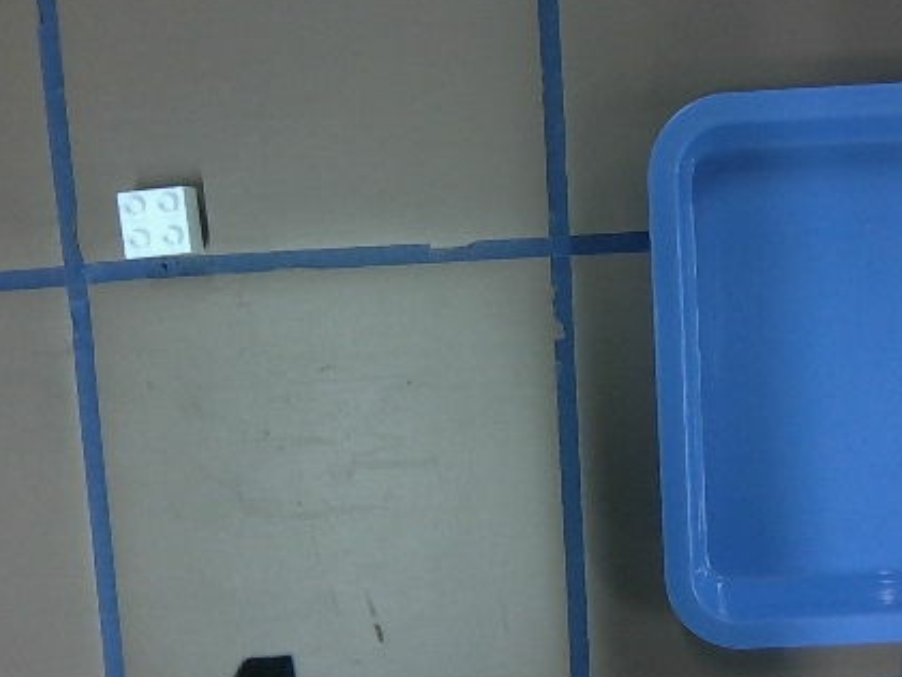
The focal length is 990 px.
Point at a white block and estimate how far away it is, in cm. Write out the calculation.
Location: (159, 217)
Endpoints: (120, 227), (197, 218)
Span in the image = sqrt((197 - 120)^2 + (227 - 218)^2) = 78 px
Actual span ≈ 3.6 cm
Depth = focal length * actual span / span in the image = 990 * 3.6 / 78 = 45.7 cm
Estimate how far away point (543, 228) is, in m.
0.49
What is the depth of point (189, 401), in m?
0.50
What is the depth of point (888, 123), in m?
0.46
